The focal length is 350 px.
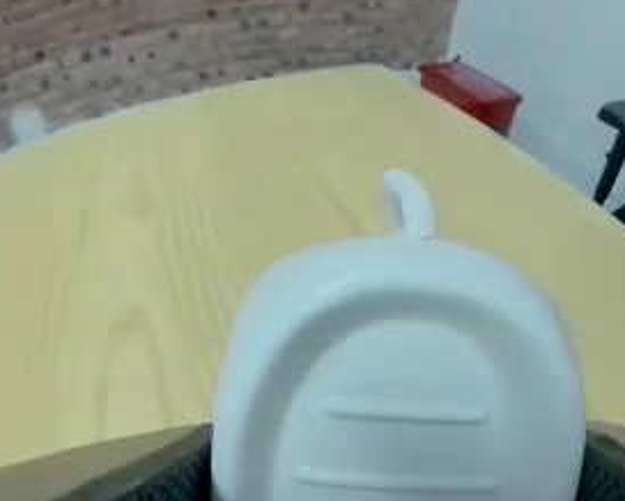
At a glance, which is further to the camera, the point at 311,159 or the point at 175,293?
the point at 311,159

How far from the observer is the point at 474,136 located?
0.34 m

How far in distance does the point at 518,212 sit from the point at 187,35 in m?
1.44

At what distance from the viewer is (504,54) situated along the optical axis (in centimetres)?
125.1

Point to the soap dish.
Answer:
[398, 460]

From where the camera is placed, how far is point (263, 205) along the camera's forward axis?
279mm

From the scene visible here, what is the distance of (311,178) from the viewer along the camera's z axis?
0.30 meters

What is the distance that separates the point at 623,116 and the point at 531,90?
37.84 inches

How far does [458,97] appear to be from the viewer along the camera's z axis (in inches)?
38.81

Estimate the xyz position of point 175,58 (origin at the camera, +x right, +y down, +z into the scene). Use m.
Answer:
(-0.565, -0.753, 1.291)

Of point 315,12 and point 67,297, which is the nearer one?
point 67,297

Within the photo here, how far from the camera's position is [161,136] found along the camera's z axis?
374 mm

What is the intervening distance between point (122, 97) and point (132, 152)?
4.058ft

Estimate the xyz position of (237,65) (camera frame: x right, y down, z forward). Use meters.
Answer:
(-0.334, -0.771, 1.388)

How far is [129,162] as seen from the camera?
1.128 ft

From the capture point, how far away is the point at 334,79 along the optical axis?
1.496ft

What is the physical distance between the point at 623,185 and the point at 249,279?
4.386 feet

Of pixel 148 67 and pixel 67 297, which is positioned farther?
pixel 148 67
